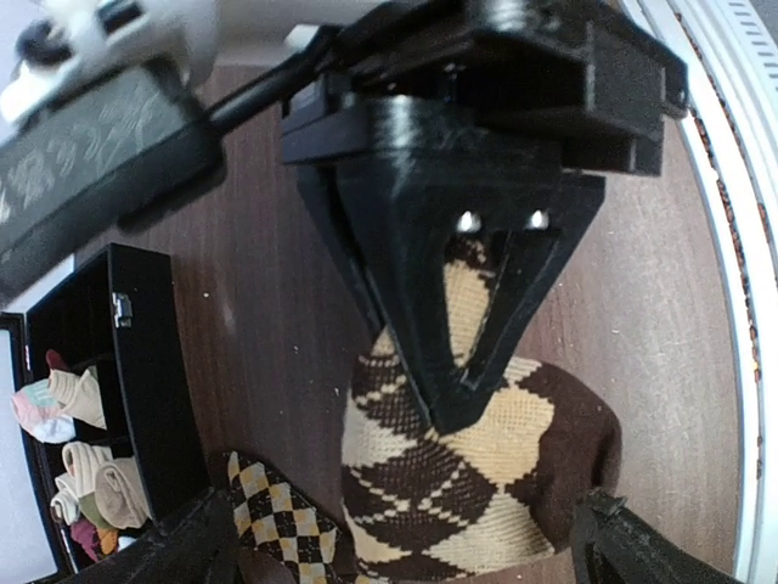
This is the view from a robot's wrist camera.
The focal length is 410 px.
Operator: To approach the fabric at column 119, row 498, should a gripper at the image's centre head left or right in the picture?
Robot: left
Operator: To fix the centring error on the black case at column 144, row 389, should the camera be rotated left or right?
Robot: left
